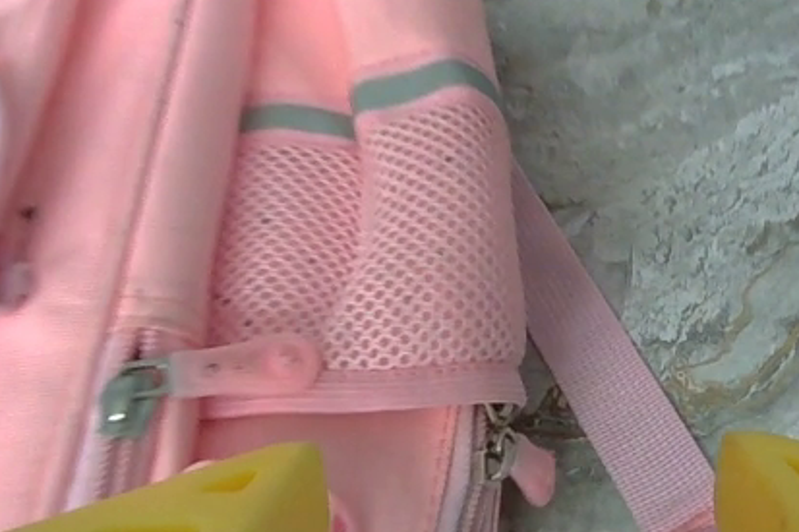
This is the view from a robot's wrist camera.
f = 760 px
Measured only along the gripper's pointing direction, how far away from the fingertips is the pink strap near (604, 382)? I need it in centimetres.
about 10.8 centimetres
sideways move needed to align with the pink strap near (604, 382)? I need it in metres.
right: 0.027 metres
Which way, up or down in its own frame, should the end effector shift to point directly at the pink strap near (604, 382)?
down
